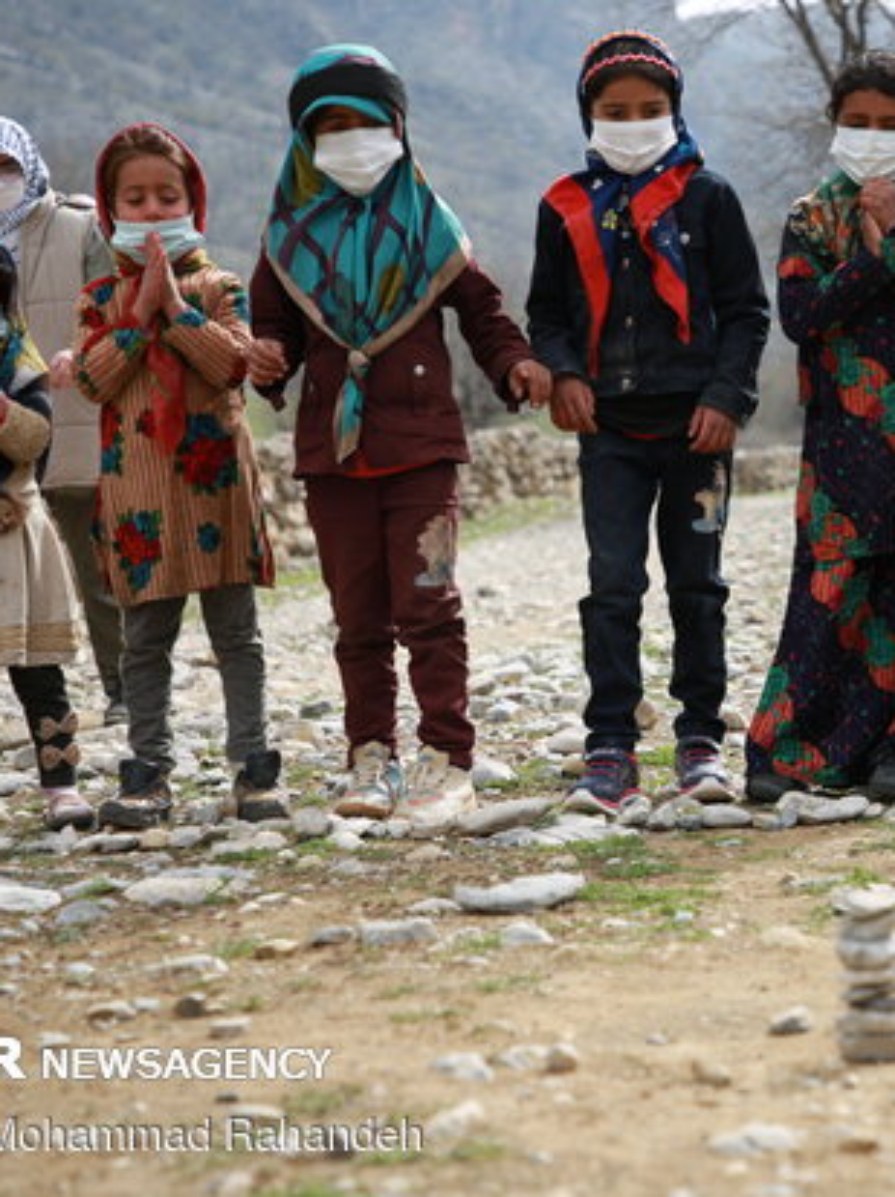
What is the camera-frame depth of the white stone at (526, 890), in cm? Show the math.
Edge pixels: (451, 900), (586, 882)
Physical size across the view ≈ 31.4 cm
Size in the image = sqrt((586 - 451)^2 + (900 - 882)^2) = 136 px
Focal length ≈ 1690 px
Distance = focal length * physical size / size in the image = 1690 * 31.4 / 136 = 390.2 cm
